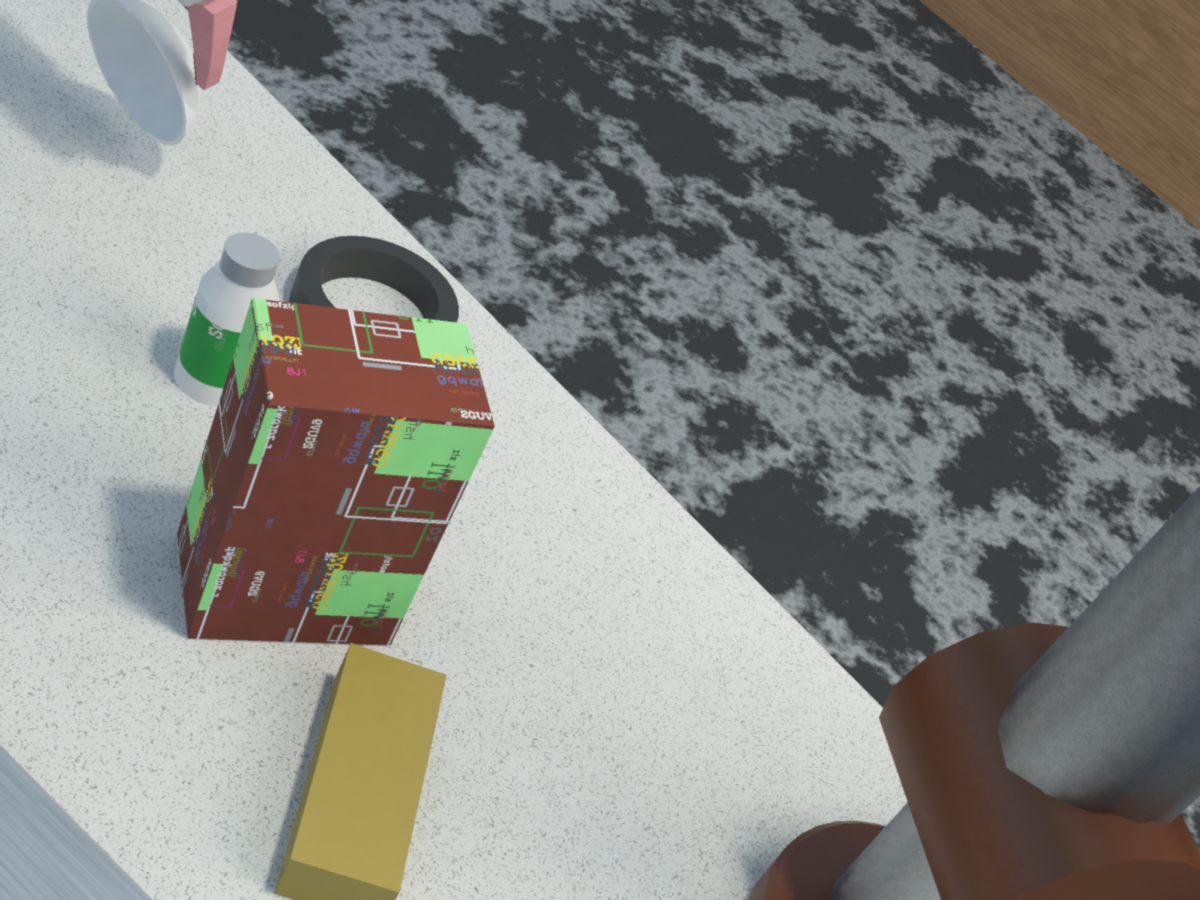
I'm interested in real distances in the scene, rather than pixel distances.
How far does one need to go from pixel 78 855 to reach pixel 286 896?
94 millimetres

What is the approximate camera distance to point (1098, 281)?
3.001 meters

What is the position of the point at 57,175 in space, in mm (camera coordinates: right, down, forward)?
(-335, -170, 1035)

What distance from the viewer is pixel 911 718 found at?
74.4cm

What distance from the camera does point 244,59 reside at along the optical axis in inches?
97.57

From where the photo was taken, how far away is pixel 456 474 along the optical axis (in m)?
0.787

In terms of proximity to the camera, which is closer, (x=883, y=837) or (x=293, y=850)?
(x=293, y=850)

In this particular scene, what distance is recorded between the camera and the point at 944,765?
719 mm

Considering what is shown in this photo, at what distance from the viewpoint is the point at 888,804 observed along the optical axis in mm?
930

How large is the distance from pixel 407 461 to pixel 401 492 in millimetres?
22

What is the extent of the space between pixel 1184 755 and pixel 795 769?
304mm

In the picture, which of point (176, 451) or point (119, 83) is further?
point (119, 83)

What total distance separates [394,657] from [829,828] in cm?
23.8

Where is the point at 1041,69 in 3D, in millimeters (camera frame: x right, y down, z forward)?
(906, -781, 3437)

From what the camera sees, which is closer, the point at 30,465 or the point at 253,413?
the point at 253,413

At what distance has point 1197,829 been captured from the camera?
2093 millimetres

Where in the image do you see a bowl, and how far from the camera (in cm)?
(145, 66), 106.6 cm

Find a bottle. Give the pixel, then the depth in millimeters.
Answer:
[224,314], 902 millimeters

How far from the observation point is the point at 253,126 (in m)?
1.146
